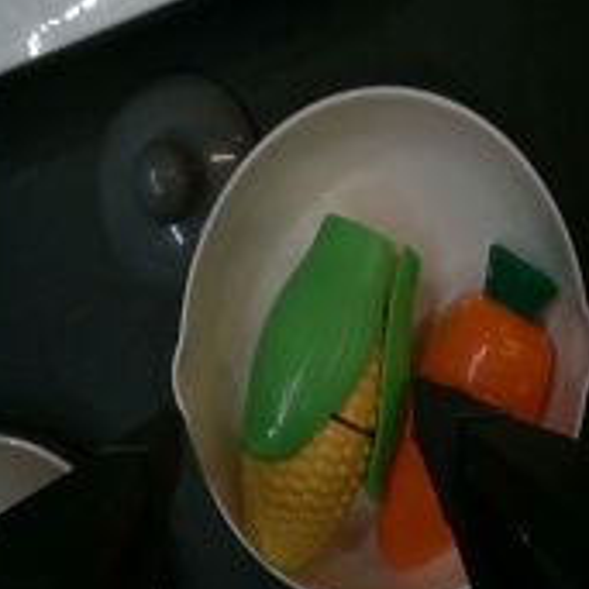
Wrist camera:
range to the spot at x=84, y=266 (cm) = 20.6
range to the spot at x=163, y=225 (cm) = 19.1
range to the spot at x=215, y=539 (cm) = 21.2
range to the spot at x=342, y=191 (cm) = 19.2
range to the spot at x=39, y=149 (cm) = 20.3
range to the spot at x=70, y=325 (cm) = 20.8
